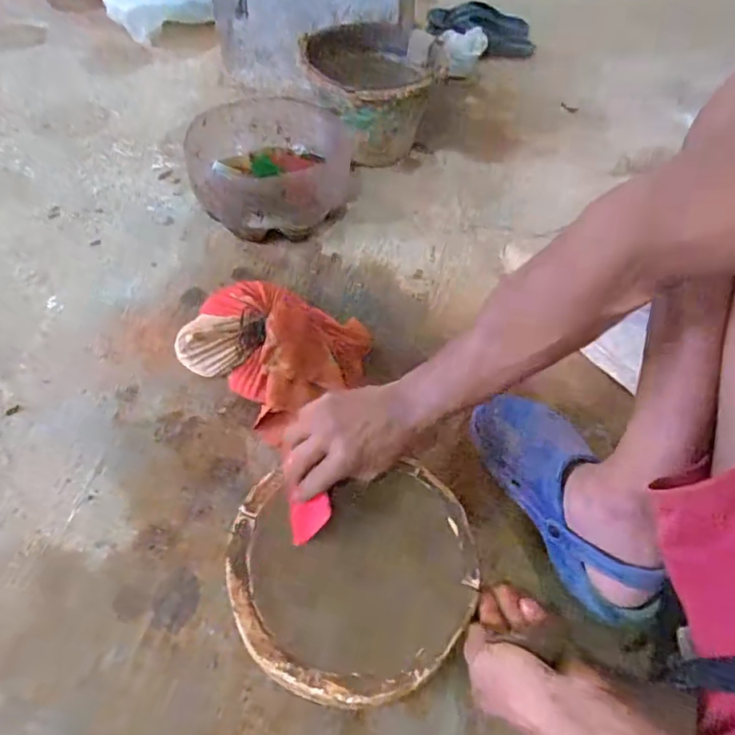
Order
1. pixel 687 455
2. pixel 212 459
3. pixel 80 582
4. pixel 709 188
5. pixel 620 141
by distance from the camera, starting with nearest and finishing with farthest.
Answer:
1. pixel 709 188
2. pixel 687 455
3. pixel 80 582
4. pixel 212 459
5. pixel 620 141

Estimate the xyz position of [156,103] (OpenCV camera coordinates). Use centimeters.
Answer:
(-43.4, -54.3, 110.9)

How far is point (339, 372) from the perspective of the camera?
65.8 cm

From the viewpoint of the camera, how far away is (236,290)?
69.0 cm

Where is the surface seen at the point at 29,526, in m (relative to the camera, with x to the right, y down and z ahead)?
(-0.352, 0.165, 0.561)

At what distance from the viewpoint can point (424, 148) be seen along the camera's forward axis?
1.02 metres

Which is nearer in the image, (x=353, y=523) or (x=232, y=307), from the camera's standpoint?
(x=353, y=523)

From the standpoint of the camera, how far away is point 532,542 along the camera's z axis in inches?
22.89

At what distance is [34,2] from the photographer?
131.2 cm

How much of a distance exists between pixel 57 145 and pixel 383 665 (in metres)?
1.02

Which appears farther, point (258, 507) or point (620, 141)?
point (620, 141)

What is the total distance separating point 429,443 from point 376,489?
0.338ft

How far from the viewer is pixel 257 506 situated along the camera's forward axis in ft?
1.77

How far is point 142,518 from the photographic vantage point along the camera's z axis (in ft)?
1.88

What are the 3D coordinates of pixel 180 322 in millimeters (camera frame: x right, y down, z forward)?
(-261, -63, 750)

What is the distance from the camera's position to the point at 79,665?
487 mm

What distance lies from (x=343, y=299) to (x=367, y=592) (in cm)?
43.3

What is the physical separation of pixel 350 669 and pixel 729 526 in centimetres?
32.3

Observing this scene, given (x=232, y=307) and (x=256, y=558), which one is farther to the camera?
(x=232, y=307)

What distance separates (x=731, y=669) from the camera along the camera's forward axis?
0.37 metres

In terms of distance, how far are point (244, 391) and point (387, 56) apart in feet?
2.41

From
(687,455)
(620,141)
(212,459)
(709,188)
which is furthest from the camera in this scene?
(620,141)

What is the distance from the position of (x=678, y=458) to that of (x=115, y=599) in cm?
53.5
